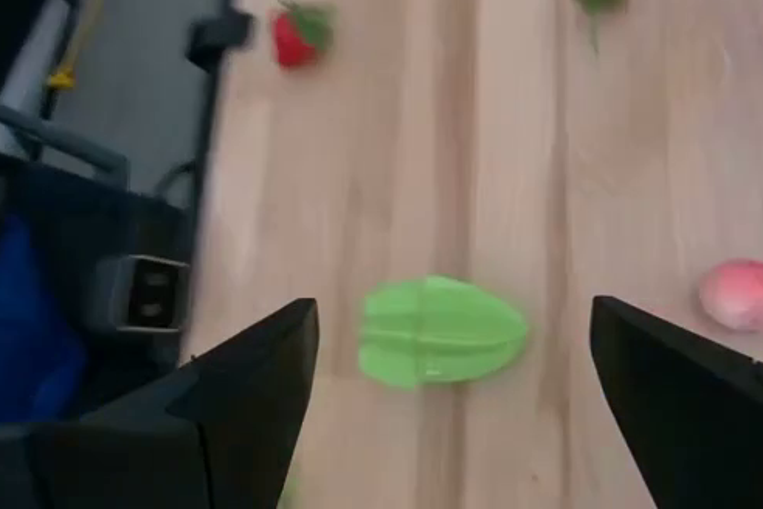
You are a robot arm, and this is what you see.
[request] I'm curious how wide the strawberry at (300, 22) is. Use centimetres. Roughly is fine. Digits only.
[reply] 4
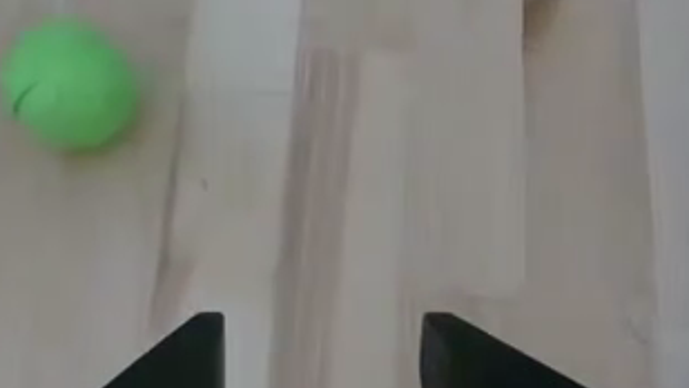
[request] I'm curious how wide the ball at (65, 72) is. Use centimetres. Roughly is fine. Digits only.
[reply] 5
